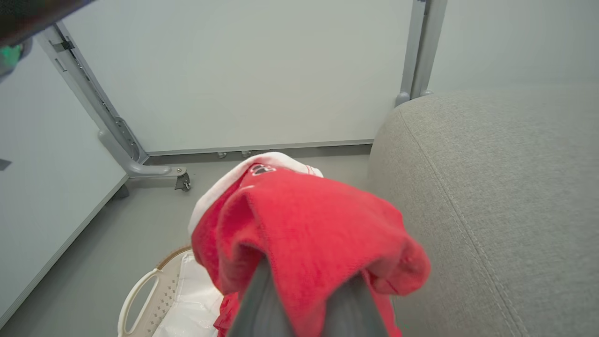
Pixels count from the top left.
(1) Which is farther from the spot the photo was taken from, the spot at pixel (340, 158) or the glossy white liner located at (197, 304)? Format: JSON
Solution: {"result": "spot at pixel (340, 158)"}
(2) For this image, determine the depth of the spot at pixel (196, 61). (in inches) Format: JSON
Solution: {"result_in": 24.9}
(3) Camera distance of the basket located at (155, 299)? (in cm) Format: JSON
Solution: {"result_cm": 40.0}
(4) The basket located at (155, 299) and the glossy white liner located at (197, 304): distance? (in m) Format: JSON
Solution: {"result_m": 0.076}
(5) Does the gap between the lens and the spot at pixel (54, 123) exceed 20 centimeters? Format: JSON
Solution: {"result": true}
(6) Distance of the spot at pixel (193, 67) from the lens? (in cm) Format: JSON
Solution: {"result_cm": 64.2}
